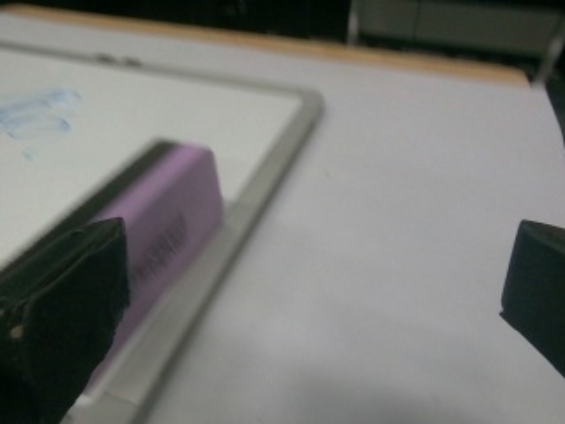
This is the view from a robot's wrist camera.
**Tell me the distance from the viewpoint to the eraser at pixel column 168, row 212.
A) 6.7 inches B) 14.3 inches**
A

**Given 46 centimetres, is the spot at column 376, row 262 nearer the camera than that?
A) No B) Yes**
B

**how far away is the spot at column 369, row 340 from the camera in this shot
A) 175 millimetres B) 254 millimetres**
A

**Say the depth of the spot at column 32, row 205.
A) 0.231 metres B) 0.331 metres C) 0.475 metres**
A

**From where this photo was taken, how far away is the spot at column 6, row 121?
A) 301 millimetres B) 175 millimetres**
A

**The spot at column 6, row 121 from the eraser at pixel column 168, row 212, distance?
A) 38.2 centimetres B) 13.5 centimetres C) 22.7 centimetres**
C

